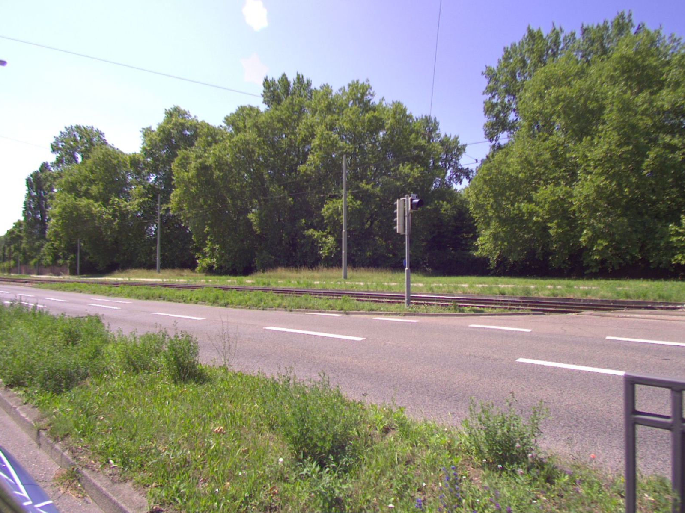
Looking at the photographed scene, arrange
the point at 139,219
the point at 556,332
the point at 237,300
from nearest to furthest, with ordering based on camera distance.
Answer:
the point at 556,332
the point at 237,300
the point at 139,219

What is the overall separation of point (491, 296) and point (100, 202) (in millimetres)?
64015

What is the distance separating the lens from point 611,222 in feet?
108

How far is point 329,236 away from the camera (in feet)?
152

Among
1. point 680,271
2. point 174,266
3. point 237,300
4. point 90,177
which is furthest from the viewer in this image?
point 90,177

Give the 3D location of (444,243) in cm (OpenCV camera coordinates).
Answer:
(1317, -172, 5527)

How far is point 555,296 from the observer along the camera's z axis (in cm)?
1782

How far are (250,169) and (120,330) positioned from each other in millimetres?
39802

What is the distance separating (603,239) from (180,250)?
53.1 metres

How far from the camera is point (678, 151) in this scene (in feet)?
102

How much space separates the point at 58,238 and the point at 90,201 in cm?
722

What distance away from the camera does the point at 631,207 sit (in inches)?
1380

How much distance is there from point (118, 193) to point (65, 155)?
805 inches

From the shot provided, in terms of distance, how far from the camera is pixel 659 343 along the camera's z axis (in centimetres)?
792

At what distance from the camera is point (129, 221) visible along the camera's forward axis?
59816mm

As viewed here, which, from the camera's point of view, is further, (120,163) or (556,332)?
(120,163)

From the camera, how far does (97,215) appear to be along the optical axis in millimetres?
60934

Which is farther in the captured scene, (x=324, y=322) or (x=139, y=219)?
(x=139, y=219)

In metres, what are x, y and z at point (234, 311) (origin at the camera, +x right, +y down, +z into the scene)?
(-4.12, 2.04, 16.37)

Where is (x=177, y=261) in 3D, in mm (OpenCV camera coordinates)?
(-24112, 791, 62546)

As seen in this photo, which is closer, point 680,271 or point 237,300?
point 237,300

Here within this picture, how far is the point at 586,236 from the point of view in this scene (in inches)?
1286

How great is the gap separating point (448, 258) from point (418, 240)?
6307mm
